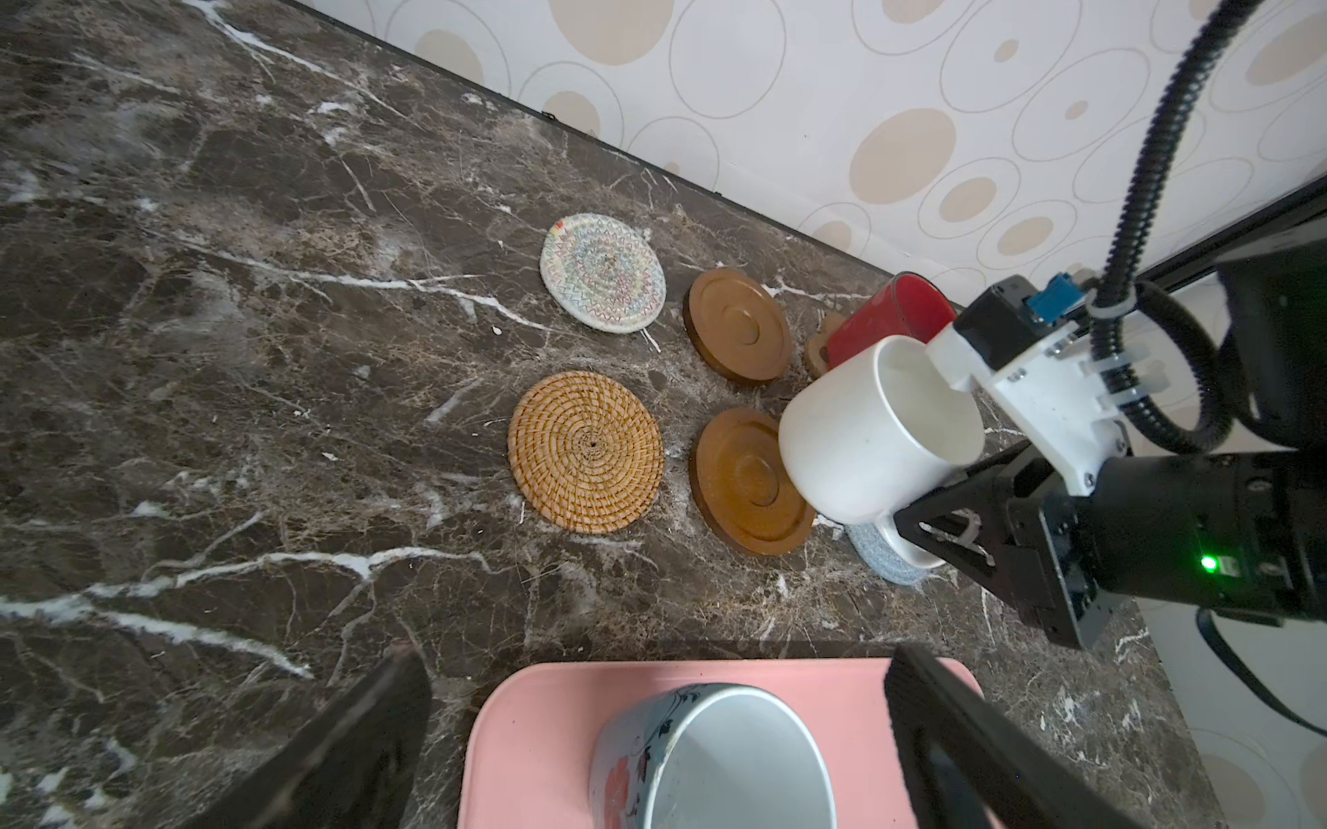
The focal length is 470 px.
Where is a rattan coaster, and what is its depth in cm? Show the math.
Pixel: (582, 436)
Opposite edges: (526, 393), (644, 511)
Span in the image = √((644 - 526)² + (511 - 393)²) = 167 px
True span ≈ 10.6 cm
Distance = focal length · true span / span in the image = 470 · 10.6 / 167 = 29.8 cm
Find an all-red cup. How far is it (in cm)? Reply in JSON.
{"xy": [891, 312], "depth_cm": 38.4}
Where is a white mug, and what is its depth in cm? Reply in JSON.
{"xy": [878, 430], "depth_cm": 25.6}
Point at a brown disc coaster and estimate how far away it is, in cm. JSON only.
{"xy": [757, 513], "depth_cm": 34.4}
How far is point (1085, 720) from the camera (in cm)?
42.5
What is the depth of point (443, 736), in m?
0.222
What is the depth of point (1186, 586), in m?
0.177
